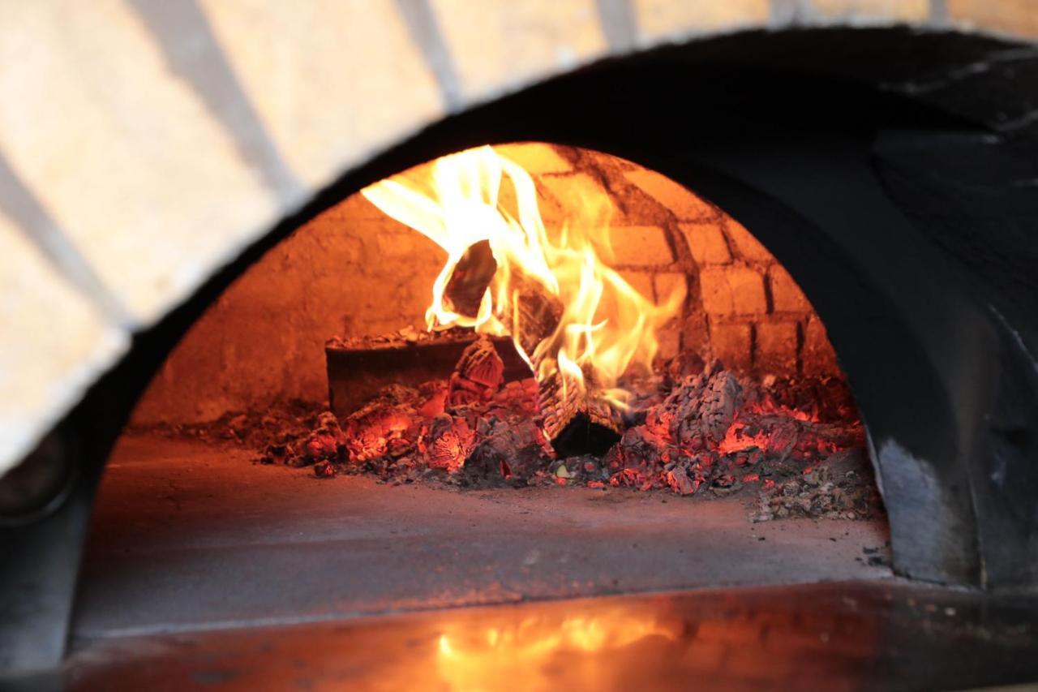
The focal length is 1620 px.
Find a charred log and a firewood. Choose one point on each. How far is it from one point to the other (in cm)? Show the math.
Charred log: at (471, 278), depth ≈ 165.8 cm
Firewood: at (578, 417), depth ≈ 153.8 cm
Difference in the image plane ≈ 17.2 cm
Depth difference = 165.8 - 153.8 = 12.0 cm
Total distance = √(difference in the image plane² + depth difference²) = √(17.2² + 12.0²) = 21.0 cm
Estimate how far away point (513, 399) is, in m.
1.64
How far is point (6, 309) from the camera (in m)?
0.89
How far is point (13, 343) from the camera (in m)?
0.89
